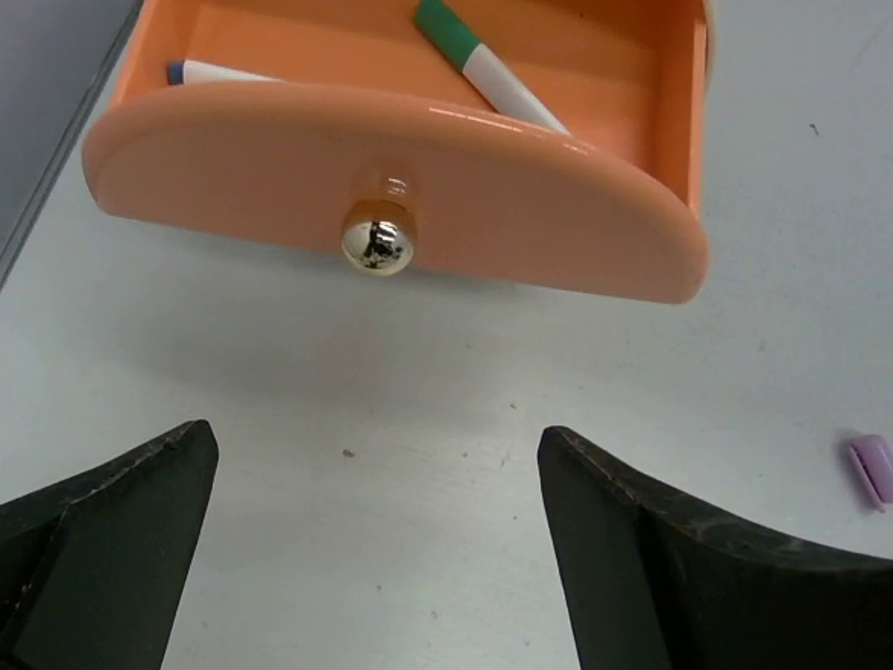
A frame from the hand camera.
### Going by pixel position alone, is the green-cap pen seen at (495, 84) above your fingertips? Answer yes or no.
Yes.

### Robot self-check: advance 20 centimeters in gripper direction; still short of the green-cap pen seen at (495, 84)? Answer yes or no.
No.

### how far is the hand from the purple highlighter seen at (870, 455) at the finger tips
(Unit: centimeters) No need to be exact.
Measured at the fingertips, my distance to the purple highlighter seen at (870, 455) is 35 centimeters.

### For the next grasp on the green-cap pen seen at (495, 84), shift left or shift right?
Horizontally, the green-cap pen seen at (495, 84) is offset from the gripper to the right.

